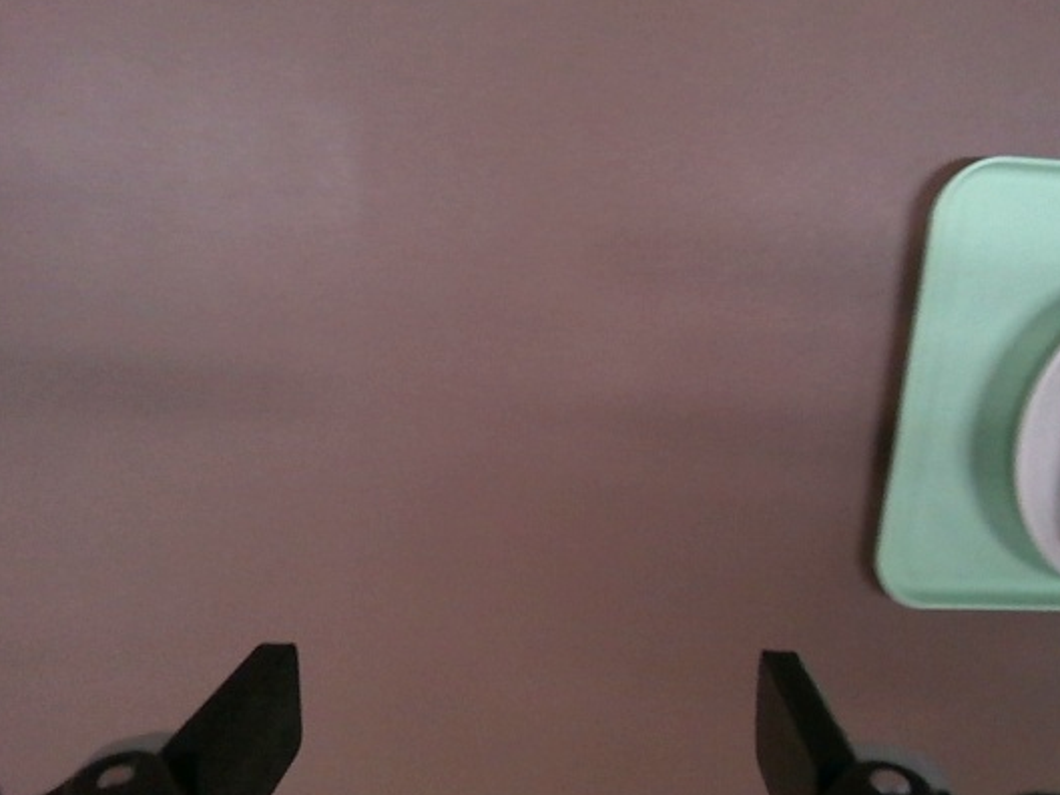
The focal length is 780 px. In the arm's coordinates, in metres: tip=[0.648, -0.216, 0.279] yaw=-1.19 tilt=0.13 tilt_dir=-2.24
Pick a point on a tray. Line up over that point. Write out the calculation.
Tray: pixel (962, 392)
Going straight down, the gripper lands at: (526, 411)
Error right in the image ≈ 0.252 m
Error up in the image ≈ 0.003 m
Image right, in the arm's axes = (cos(yaw), sin(yaw)) = (cos(-1.19), sin(-1.19)) = (0.372, -0.928)
Image up, in the arm's axes = (-sin(yaw), cos(yaw)) = (0.928, 0.372)
Move = error right · image right + error up · image up = 0.252 · (0.372, -0.928) + 0.003 · (0.928, 0.372) = (0.097, -0.233) m
Goal = tip + move = (0.648, -0.216) + (0.097, -0.233) = (0.745, -0.449) m
Length of the move = √(0.097² + (-0.233)²) = 0.252 m
Lined up before the move (within 0.02 m)? 0.252 ≥ 0.02, so no
